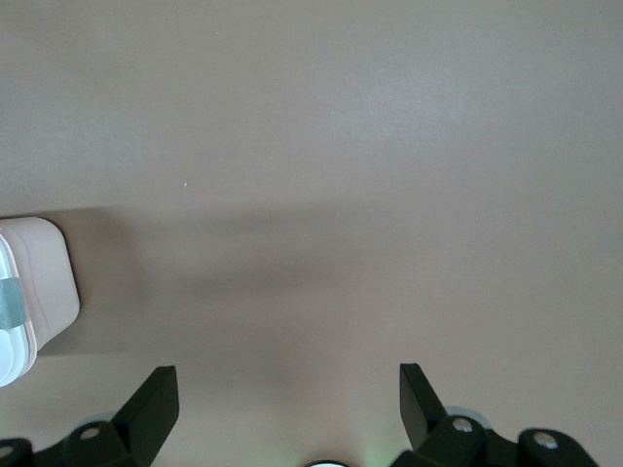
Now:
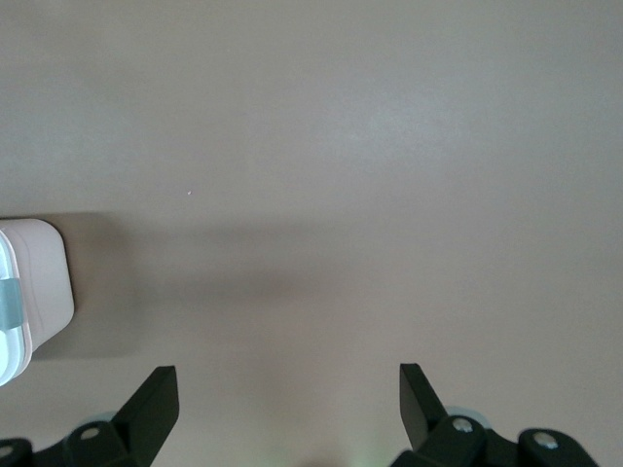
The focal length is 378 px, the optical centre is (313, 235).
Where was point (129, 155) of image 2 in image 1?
[124, 148]
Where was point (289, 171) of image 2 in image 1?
[286, 157]
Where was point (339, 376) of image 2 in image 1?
[347, 364]
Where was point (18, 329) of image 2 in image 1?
[21, 327]
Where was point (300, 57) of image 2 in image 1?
[291, 36]
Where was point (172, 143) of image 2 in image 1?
[166, 134]
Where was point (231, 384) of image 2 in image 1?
[238, 376]
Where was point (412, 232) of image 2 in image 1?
[416, 215]
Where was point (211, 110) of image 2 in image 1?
[203, 97]
